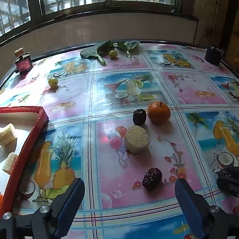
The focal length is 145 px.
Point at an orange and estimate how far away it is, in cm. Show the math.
Location: (159, 112)
Endpoints: (152, 103), (165, 123)
Span in pixels = sqrt((165 - 152)^2 + (123 - 103)^2) = 24 px
Actual span: about 3.4 cm
Depth = focal length * actual span / span in pixels = 145 * 3.4 / 24 = 20.5 cm
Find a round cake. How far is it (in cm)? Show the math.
Location: (136, 139)
Endpoints: (134, 125), (139, 152)
Span in pixels = sqrt((139 - 134)^2 + (152 - 125)^2) = 27 px
Actual span: about 3.3 cm
Depth = focal length * actual span / span in pixels = 145 * 3.3 / 27 = 17.7 cm
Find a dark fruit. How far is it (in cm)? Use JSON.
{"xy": [139, 117], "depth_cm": 19.2}
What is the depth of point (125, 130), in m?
0.203
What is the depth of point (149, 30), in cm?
91.3
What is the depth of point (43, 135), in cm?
19.8
